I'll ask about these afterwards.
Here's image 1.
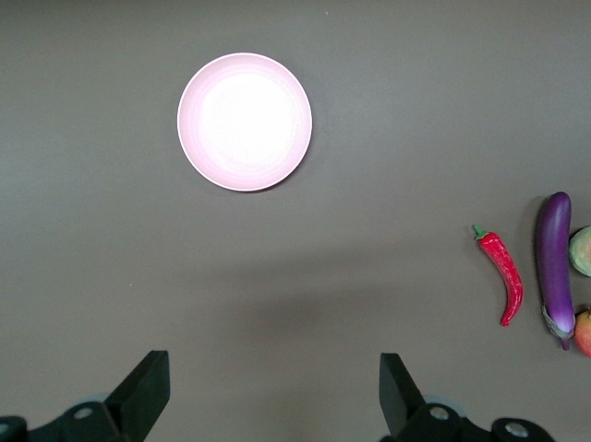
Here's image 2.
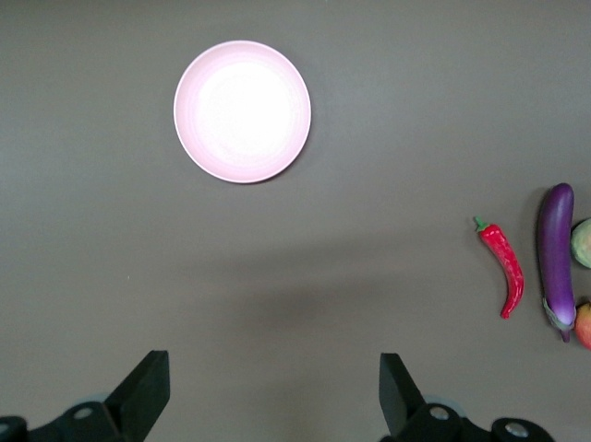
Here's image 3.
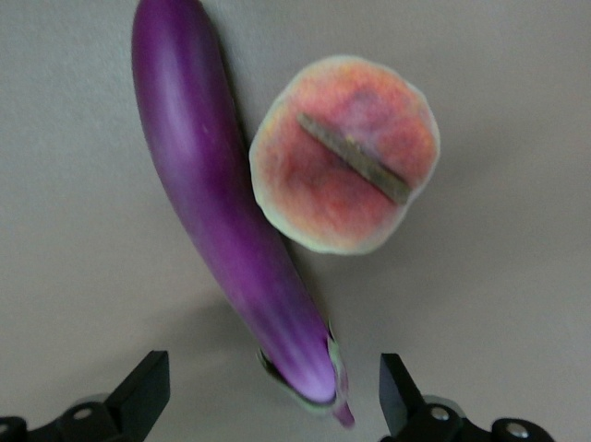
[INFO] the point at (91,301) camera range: 198 millimetres
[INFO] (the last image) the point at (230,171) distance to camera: 162 millimetres
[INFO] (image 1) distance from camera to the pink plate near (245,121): 538 millimetres
